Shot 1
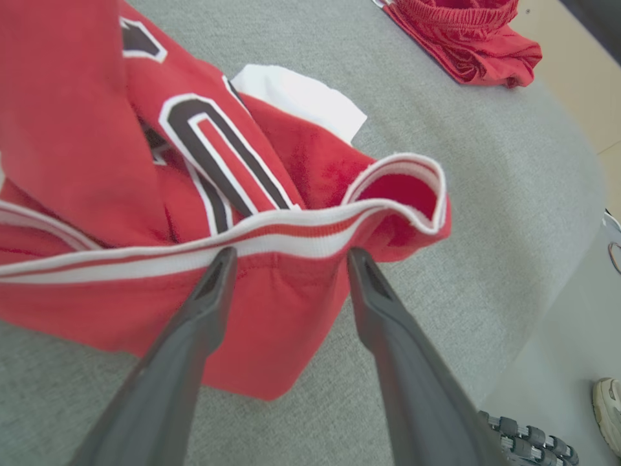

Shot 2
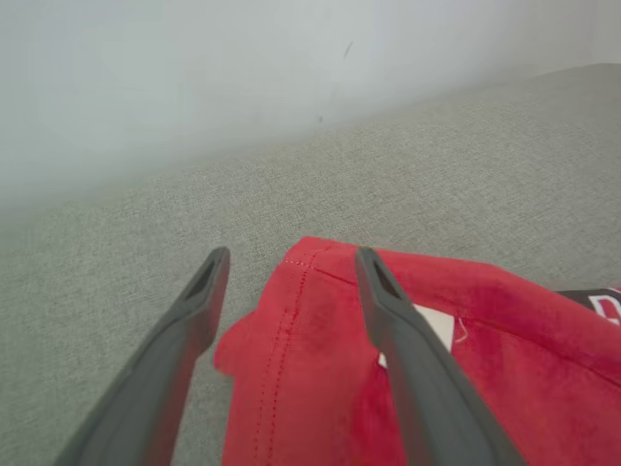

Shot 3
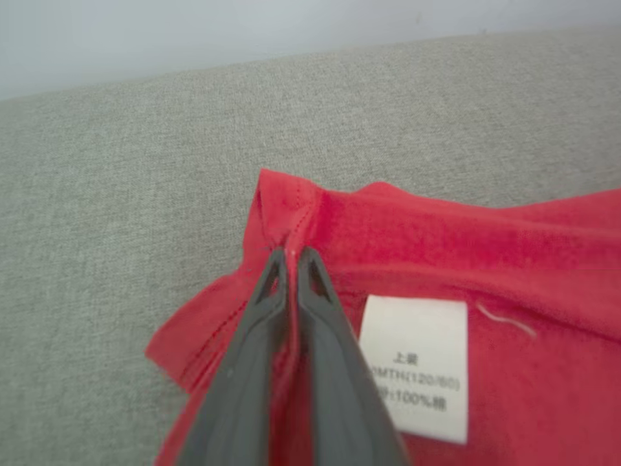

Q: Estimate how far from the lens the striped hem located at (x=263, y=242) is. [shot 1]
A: 100mm
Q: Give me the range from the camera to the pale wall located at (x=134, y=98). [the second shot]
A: 281mm
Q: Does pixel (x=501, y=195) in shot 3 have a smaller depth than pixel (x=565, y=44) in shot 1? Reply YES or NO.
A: YES
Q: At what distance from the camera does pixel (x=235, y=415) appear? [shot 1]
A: 124mm
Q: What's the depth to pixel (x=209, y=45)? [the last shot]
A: 293mm
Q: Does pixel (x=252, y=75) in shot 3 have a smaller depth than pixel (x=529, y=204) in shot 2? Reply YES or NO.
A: YES
